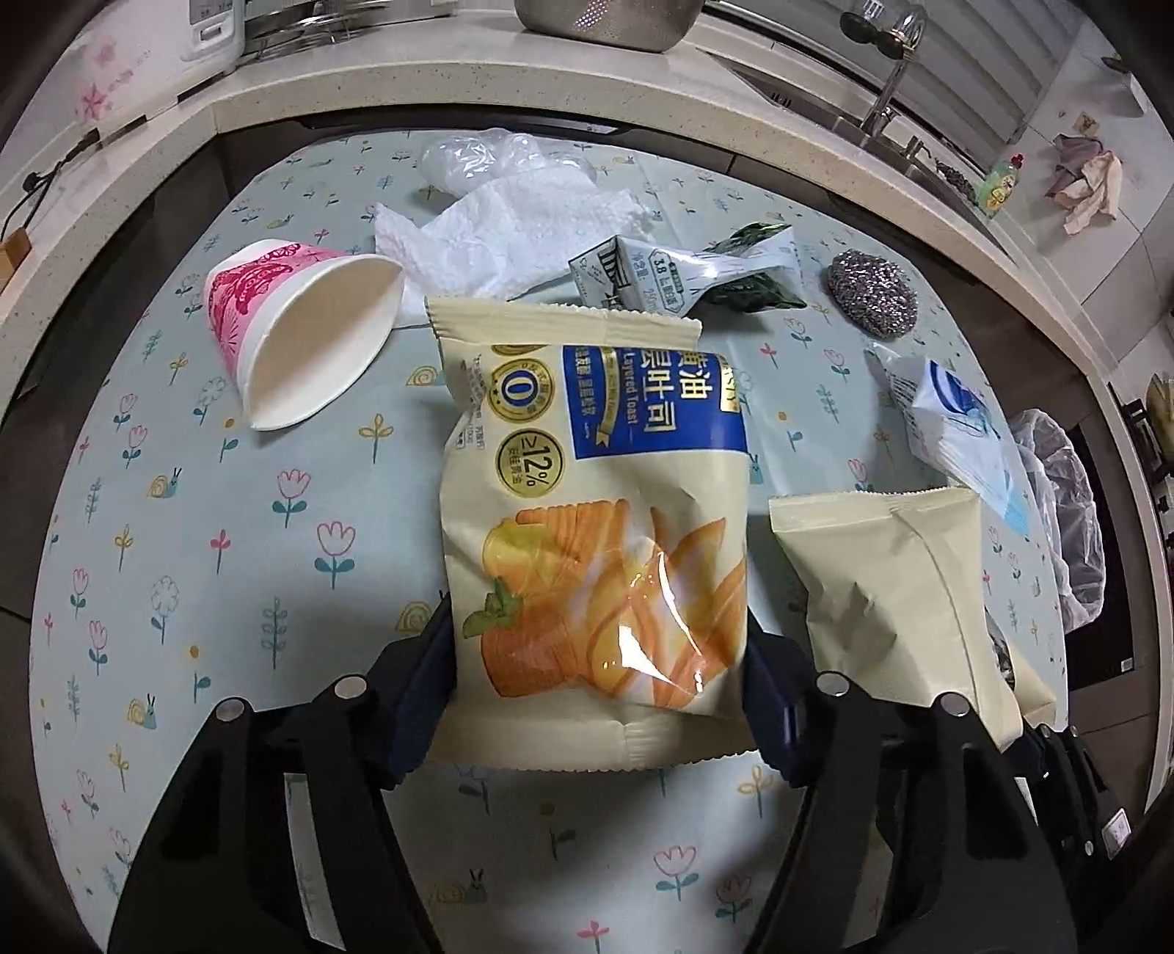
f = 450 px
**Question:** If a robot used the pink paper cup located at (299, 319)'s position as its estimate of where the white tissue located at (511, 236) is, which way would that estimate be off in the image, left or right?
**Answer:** left

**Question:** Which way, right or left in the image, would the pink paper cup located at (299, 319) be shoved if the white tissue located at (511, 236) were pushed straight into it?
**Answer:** left

